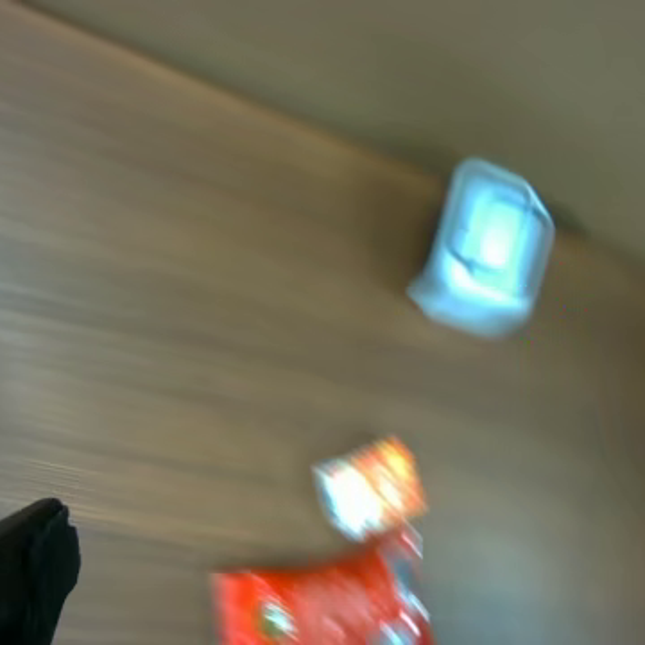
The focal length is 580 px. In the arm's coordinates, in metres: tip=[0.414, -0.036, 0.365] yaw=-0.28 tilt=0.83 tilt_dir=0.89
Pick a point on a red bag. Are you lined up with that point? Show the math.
Red bag: pixel (348, 601)
Going straight down, the gripper lands at: (160, 504)
Gap right in the picture: about 0.137 m
Gap up in the picture: about -0.068 m
Picture right, in the arm's axes = (cos(yaw), sin(yaw)) = (cos(-0.28), sin(-0.28)) = (0.961, -0.276)
Picture up, in the arm's axes = (-sin(yaw), cos(yaw)) = (0.276, 0.961)
Move = gap right * picture right + gap up * picture up = 0.137 * (0.961, -0.276) + (-0.068) * (0.276, 0.961) = (0.113, -0.103) m
Target = tip + move = (0.414, -0.036) + (0.113, -0.103) = (0.527, -0.139) m
Distance to move = sqrt(0.113^2 + (-0.103)^2) = 0.153 m
Lined up (within 0.02 m)? 0.153 >= 0.02, so no
